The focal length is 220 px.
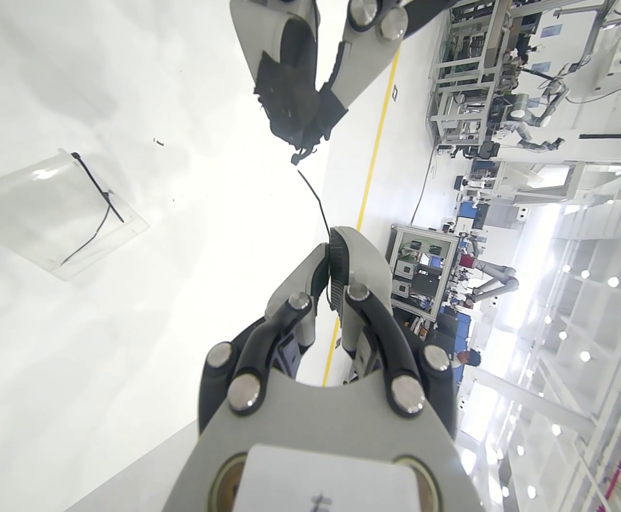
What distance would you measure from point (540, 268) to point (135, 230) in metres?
6.842

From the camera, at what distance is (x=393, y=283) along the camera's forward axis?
3.260 m

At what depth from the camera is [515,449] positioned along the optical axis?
4.723m

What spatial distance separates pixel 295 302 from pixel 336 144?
1816 millimetres

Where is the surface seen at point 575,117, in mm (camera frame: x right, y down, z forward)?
(4552, -2263, 3977)

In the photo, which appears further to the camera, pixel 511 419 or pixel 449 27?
pixel 511 419

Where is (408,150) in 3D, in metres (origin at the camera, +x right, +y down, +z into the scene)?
(1.128, -1.262, 3.055)

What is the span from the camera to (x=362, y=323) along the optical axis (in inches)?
3.14

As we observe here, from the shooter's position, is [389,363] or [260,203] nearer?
[389,363]

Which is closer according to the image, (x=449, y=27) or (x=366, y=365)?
(x=366, y=365)

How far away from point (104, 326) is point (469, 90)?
447.8cm

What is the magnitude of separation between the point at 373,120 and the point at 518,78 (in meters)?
3.109

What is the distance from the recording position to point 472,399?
16.635 ft

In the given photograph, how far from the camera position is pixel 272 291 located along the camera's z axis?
0.539 meters

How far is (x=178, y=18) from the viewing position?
10.85 inches

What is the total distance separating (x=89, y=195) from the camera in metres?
0.250

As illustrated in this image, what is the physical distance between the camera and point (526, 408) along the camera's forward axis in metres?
4.623
